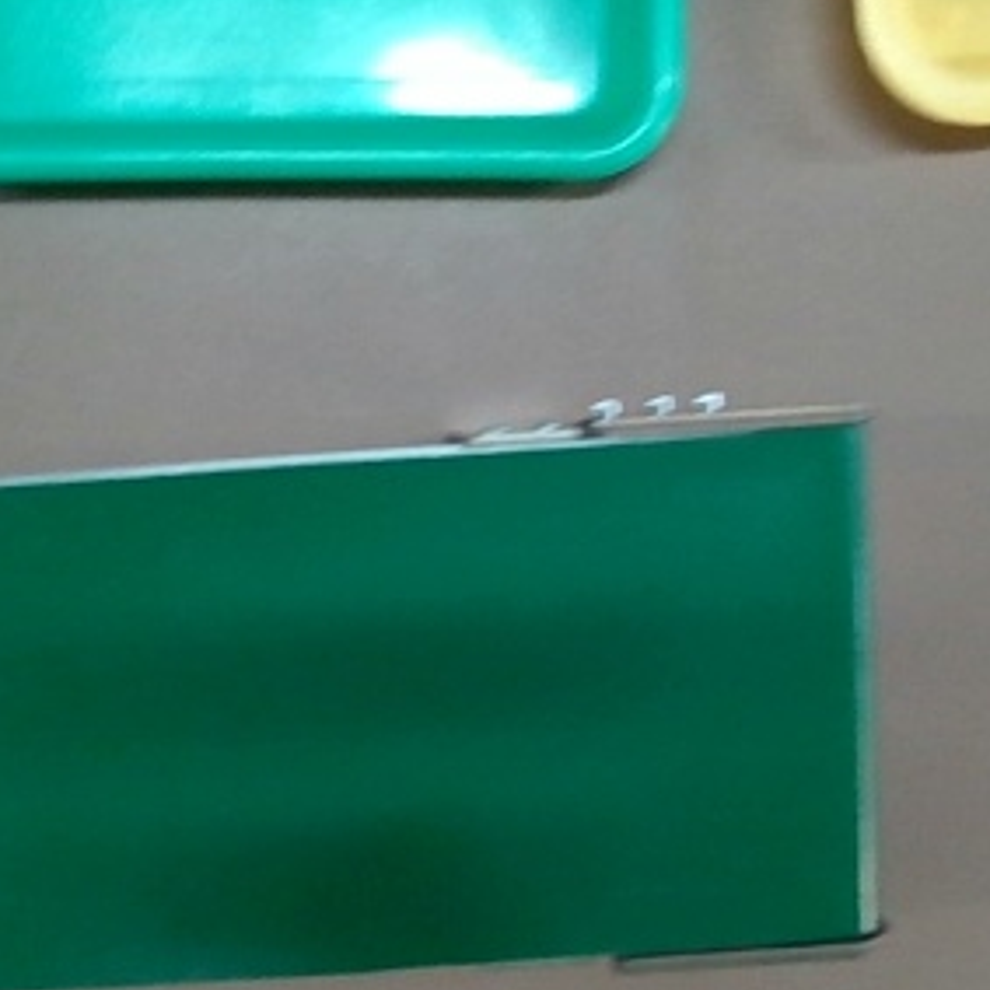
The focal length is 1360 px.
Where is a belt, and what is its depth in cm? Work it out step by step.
Location: (54, 757)
Edge pixels: (61, 480), (91, 983)
Size in the image = √((91 − 61)² + (983 − 480)²) = 504 px
Physical size ≈ 14.5 cm
Depth = focal length × physical size ÷ size in the image = 1360 × 14.5 ÷ 504 = 39.1 cm
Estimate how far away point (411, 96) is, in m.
0.425
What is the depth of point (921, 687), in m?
0.450
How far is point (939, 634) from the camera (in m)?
0.448
